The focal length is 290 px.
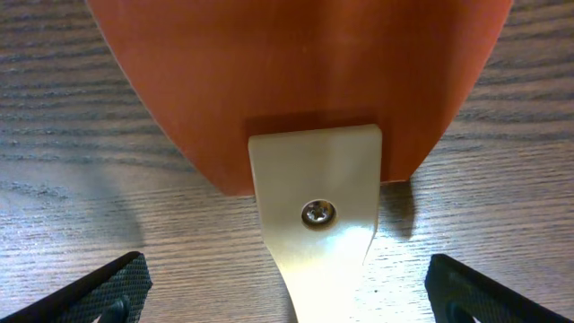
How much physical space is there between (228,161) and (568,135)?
107 millimetres

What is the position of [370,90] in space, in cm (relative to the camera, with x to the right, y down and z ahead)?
(2.1, -1.7, 7.1)

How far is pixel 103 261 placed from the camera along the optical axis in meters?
0.11

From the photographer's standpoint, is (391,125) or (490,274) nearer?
(391,125)

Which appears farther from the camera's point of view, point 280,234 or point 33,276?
point 33,276

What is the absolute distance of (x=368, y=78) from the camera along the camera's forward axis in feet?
0.23

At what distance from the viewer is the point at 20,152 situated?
0.09 meters

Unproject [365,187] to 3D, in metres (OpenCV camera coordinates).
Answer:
(0.022, 0.007, 0.079)

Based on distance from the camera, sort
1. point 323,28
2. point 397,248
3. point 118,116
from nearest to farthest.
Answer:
1. point 323,28
2. point 118,116
3. point 397,248

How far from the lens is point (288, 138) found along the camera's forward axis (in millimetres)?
73

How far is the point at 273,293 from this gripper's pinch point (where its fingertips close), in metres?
0.03

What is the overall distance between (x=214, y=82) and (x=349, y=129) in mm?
35

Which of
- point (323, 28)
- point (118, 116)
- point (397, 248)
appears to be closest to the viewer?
point (323, 28)

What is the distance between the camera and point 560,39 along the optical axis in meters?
0.08

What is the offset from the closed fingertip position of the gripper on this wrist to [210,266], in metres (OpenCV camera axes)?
(-0.028, 0.005, 0.015)

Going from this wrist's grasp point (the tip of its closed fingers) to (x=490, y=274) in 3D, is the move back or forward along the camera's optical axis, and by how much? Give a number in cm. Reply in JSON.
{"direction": "forward", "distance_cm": 1.9}

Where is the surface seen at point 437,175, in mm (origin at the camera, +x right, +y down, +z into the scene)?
(51, 5, 97)

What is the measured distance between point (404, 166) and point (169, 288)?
9.7cm

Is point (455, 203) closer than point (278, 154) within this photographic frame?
No

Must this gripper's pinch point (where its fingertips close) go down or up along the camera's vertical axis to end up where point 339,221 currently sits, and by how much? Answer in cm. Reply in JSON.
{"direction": "up", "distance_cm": 1.8}

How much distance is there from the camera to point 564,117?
90 mm

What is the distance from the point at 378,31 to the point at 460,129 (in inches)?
1.80

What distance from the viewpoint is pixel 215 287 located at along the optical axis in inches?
4.46

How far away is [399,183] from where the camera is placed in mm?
97

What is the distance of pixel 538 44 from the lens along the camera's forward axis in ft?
0.27

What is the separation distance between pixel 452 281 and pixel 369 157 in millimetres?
43

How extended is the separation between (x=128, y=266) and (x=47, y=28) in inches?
2.70
